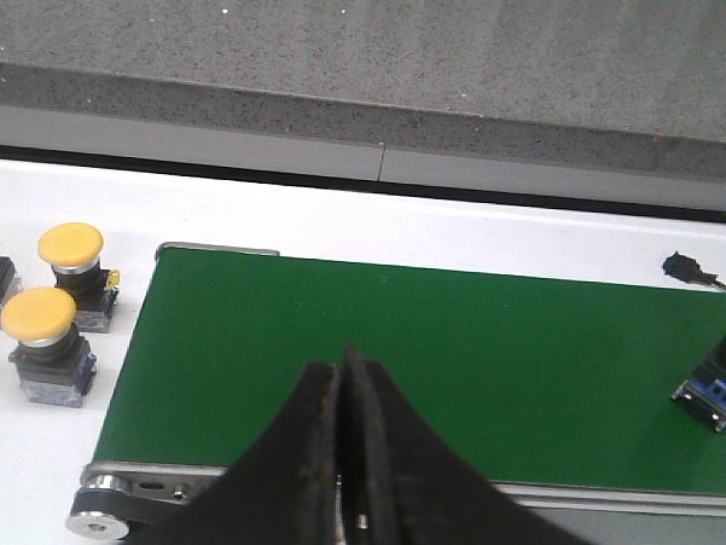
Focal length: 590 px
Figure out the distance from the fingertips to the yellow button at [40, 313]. 27.3 centimetres
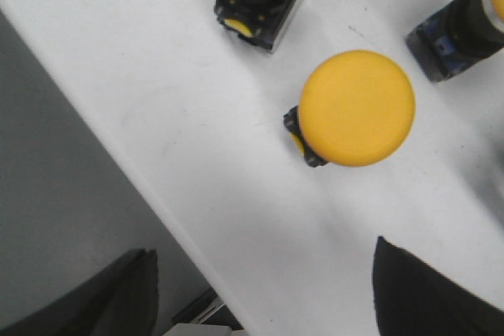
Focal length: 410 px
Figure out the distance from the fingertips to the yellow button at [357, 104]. 6.8 centimetres
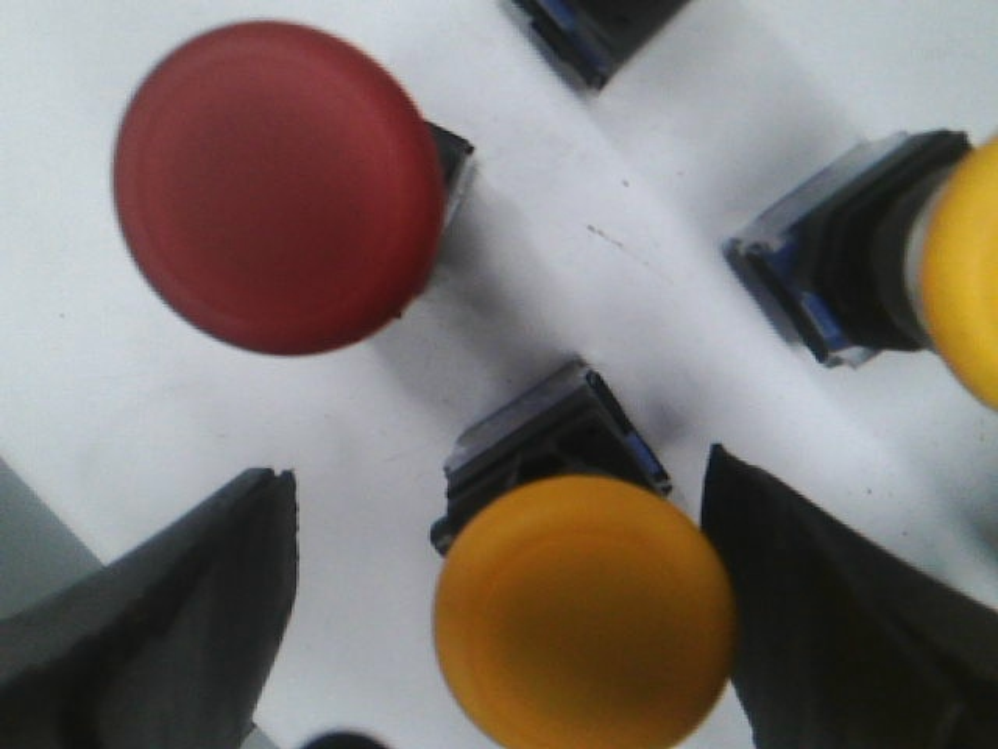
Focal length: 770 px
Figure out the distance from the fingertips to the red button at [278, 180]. 6.4 centimetres
